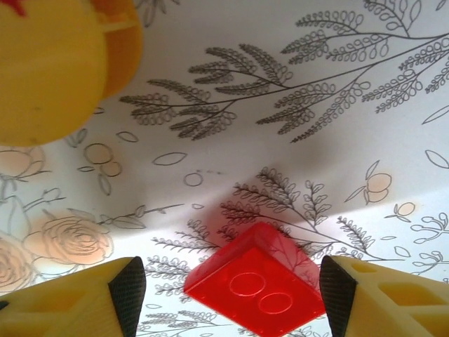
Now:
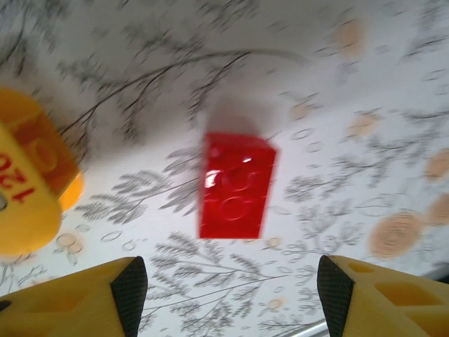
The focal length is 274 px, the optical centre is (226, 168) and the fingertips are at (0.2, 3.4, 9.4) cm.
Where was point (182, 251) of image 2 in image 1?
[269, 203]
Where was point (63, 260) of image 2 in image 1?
[90, 184]
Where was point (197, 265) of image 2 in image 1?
[285, 224]
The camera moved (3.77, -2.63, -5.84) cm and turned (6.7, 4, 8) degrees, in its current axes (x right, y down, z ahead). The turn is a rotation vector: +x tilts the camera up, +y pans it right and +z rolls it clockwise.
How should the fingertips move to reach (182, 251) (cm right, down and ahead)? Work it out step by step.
Match in image 1: (269, 203)
Lens distortion: small
Corrected for the turn = (269, 203) rotated by (-6.7, -4, -8) degrees = (257, 231)
Disparity in x = 257 - 182 = 75 px
Pixels from centre = 257 - 226 = 31 px
Depth = (focal length · move right - pixels from centre · move ahead) / disparity = (274 · 3.77 - 31 · (-5.84)) / 75 = (1032.98 - (-181.04)) / 75 = 1214.02 / 75 = 16.2 cm
Right of the camera = (x - centre x) · depth / focal length = (182 - 226) · 16.2 / 274 = -2.6 cm
Down from the camera = (y - centre y) · depth / focal length = (251 - 168) · 16.2 / 274 = 4.9 cm
Offset = (right, down, depth) - fingertips = (-2.6, 4.9, 16.2) - (0.2, 3.4, 9.4) = (-2.8, 1.5, 6.8) cm
Would the fingertips close on that exact spot? no
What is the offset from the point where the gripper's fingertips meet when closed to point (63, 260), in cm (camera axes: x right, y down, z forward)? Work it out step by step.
Match in image 1: (90, 184)
Lens distortion: small
Corrected for the turn = (90, 184) rotated by (-6.7, -4, -8) degrees = (69, 239)
Disparity in y = 239 - 260 = -21 px
Pixels from centre = 239 - 168 = 71 px
Depth = (focal length · move down - pixels from centre · move ahead) / disparity = (274 · (-2.63) - 71 · (-5.84)) / (-21) = (-720.62 - (-414.64)) / (-21) = -305.98 / (-21) = 14.6 cm
Right of the camera = (x - centre x) · depth / focal length = (63 - 226) · 14.6 / 274 = -8.7 cm
Down from the camera = (y - centre y) · depth / focal length = (260 - 168) · 14.6 / 274 = 4.9 cm
Offset = (right, down, depth) - fingertips = (-8.7, 4.9, 14.6) - (0.2, 3.4, 9.4) = (-8.9, 1.5, 5.2) cm
Would the fingertips close on that exact spot? no
